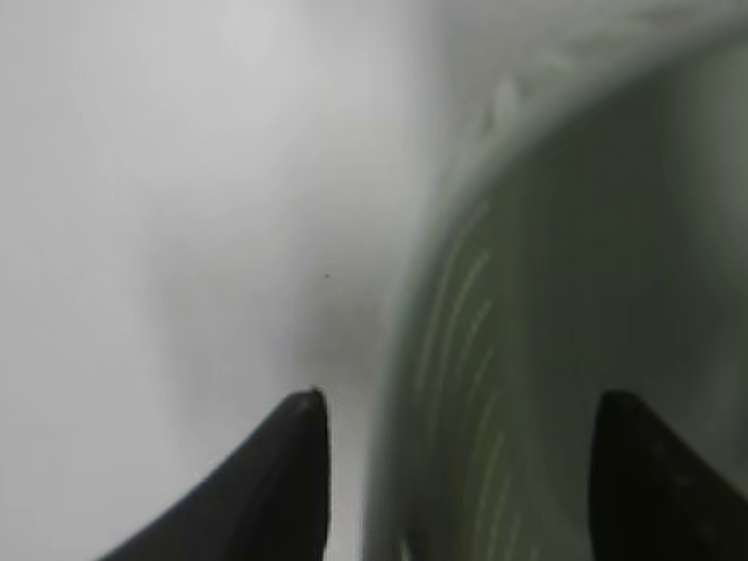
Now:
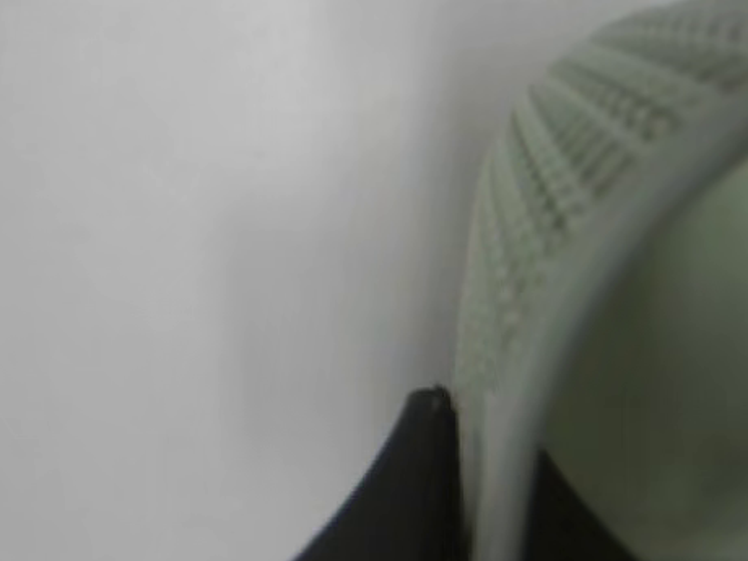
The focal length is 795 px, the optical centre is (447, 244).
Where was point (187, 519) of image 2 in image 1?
out of view
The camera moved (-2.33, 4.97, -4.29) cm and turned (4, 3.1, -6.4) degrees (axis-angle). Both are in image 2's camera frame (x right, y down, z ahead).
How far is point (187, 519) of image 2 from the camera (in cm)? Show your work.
Match in image 1: out of view, so can't triangulate
Depth by eye: about 22.5 cm
